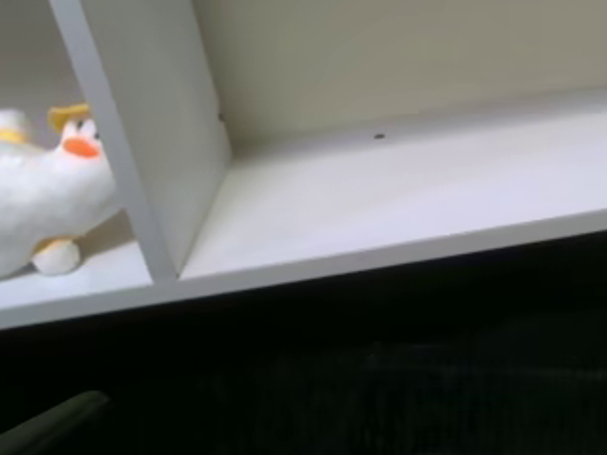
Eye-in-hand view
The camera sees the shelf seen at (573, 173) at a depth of 32.5 cm.
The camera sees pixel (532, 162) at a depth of 34.9 cm.
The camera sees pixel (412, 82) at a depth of 43.9 cm.
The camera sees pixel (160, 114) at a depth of 33.2 cm.
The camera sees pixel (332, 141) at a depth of 43.7 cm.
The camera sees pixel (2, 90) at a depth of 47.0 cm.
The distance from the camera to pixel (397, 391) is 32.5 cm.
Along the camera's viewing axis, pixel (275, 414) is 33.6 cm out.
